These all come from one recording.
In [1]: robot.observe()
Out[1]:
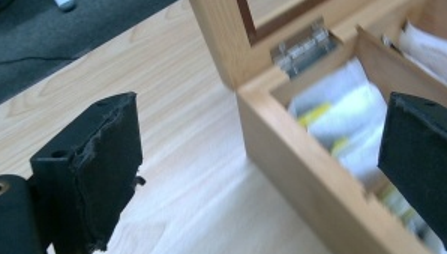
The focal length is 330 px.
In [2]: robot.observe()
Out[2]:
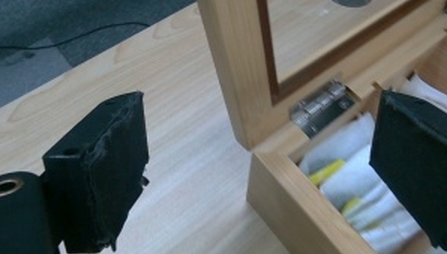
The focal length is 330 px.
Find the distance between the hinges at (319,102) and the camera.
The camera is 16.9 centimetres from the hinges at (319,102).

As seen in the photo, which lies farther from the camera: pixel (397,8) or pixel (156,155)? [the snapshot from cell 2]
The farther one is pixel (156,155).

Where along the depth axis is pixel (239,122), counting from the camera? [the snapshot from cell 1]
The depth is 24.7 centimetres.

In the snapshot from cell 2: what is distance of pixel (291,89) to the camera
The depth is 15.7 centimetres.

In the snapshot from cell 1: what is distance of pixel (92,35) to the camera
132.3 centimetres from the camera.

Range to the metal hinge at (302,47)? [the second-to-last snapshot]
Somewhere near 17.8 centimetres.

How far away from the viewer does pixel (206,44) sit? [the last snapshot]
It's 29.2 centimetres away.

